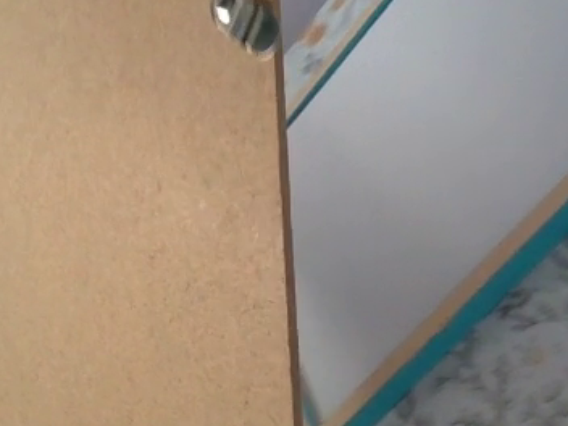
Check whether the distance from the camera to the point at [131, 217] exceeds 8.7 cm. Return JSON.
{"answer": true}
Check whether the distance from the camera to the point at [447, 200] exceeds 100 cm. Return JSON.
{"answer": false}
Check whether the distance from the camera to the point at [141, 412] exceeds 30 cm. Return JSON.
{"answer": false}
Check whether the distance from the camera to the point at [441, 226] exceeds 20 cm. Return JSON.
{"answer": true}
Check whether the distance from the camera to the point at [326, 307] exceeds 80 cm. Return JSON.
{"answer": false}
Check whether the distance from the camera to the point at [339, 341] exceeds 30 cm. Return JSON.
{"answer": true}
